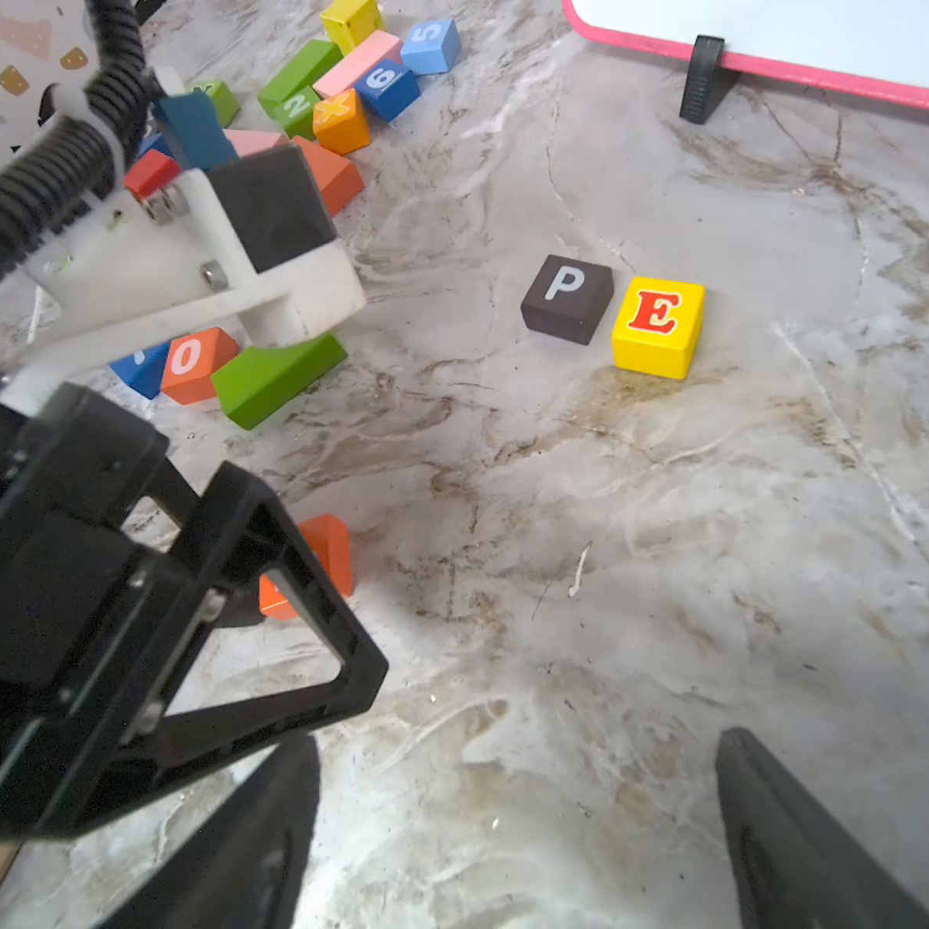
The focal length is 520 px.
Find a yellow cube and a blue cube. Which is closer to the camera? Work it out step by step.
Yellow cube: at (656, 334), depth ≈ 19.3 cm
Blue cube: at (429, 53), depth ≈ 32.9 cm
Comparison: 19.3 < 32.9
Closer to the camera: yellow cube
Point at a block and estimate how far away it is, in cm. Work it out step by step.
Position in the image: (567, 298)
Edge pixels: (556, 336), (578, 261)
Apparent size = sqrt((578 - 556)^2 + (336 - 261)^2) = 78 px
Real size ≈ 3.1 cm
Depth = focal length * real size / apparent size = 520 * 3.1 / 78 = 20.7 cm
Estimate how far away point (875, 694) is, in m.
0.15
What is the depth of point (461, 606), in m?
0.19
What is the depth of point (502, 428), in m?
0.22
